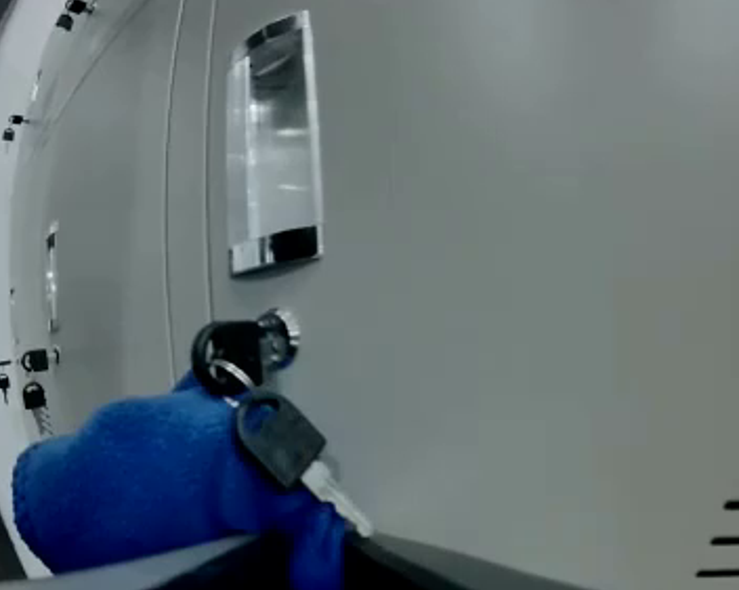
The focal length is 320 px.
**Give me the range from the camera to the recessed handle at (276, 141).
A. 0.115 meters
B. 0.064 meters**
A. 0.115 meters

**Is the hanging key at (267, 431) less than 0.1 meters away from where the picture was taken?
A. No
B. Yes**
B. Yes

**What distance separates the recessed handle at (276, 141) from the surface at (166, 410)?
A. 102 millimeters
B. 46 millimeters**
A. 102 millimeters

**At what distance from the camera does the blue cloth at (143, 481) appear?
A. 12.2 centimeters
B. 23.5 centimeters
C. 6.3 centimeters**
C. 6.3 centimeters

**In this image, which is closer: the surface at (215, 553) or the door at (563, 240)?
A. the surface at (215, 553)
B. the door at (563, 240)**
A. the surface at (215, 553)

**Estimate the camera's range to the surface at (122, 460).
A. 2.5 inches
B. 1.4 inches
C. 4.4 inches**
A. 2.5 inches

